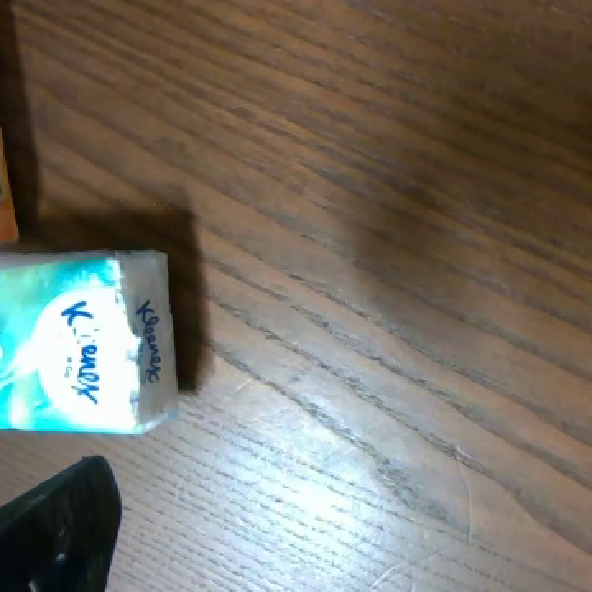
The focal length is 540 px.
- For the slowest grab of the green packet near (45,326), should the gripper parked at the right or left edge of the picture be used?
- right
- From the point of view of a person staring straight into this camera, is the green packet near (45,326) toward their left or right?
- right
